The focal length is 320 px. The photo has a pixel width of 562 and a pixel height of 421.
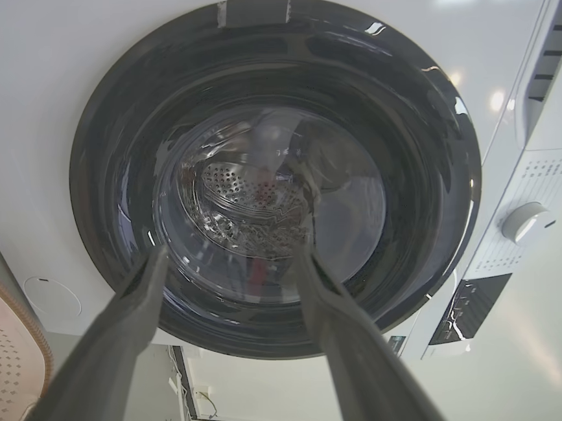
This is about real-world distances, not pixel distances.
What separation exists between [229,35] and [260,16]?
3.1 cm

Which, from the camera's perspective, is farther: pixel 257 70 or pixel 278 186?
pixel 278 186

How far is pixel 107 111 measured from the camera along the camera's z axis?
303 mm

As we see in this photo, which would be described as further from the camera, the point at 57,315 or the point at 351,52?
the point at 57,315

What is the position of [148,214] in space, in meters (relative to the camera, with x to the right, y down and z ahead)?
(-0.172, 0.005, 0.390)

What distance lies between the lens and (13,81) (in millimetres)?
305

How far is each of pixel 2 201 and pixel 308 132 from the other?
43.0cm

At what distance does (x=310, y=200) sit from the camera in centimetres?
43.2

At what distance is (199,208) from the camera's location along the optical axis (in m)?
0.437

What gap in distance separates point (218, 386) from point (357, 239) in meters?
1.271

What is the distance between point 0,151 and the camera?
34.9 centimetres

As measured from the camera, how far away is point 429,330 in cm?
52.6

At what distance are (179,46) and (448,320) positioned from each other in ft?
1.725

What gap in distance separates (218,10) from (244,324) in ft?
1.340

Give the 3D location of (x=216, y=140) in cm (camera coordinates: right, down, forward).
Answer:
(-7.7, -8.4, 36.8)

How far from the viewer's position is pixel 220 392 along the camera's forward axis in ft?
4.631

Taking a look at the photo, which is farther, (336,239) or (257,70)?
(336,239)

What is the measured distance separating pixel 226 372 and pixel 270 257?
1056 mm

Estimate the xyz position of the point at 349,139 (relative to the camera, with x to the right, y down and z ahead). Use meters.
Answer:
(0.071, -0.076, 0.352)

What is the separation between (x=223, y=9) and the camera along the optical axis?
261 mm

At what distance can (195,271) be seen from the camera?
1.523ft
